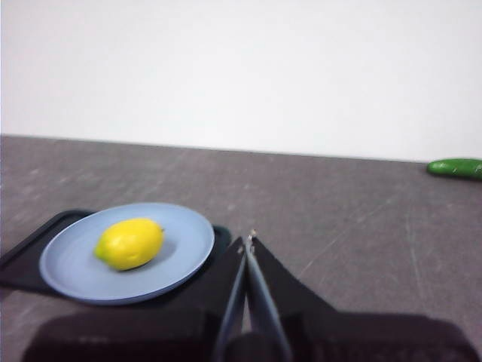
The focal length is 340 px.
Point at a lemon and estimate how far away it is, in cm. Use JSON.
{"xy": [129, 243], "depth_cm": 38.2}
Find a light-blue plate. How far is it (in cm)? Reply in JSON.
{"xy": [71, 269], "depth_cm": 40.0}
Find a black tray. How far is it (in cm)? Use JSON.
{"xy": [19, 264], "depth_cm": 41.8}
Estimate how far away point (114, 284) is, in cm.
38.4
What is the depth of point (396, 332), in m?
0.05
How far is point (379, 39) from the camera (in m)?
0.68
